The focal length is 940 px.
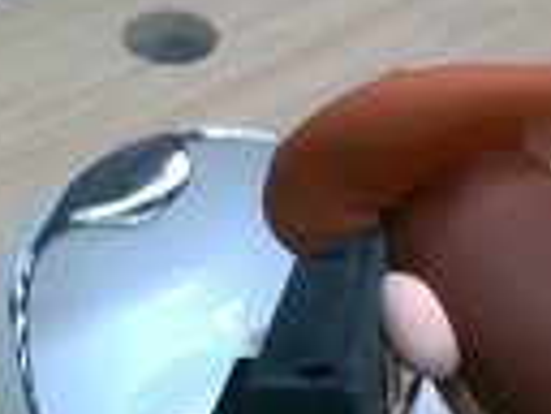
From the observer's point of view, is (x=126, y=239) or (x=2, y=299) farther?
(x=126, y=239)

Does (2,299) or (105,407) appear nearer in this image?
(2,299)

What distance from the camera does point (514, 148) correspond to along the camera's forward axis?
11.5 centimetres

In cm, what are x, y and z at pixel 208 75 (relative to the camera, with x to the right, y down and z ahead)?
(-3.2, -6.7, 49.8)

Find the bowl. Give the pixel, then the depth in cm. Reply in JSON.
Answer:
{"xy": [101, 321], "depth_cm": 31.3}

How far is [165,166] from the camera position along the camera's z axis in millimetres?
279

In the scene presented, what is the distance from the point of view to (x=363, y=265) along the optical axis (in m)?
0.10

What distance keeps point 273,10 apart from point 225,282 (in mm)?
248

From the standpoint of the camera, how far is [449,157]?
113mm

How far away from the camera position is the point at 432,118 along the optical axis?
0.10 m

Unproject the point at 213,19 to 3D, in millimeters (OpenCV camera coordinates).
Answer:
(-32, -103, 533)

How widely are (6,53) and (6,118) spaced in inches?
1.94

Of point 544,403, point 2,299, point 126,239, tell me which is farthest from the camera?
point 126,239

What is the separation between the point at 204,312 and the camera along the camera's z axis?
33.5 centimetres

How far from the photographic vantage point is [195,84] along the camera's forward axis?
49.4cm

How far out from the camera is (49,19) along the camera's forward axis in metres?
0.53

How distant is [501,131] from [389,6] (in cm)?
45.4
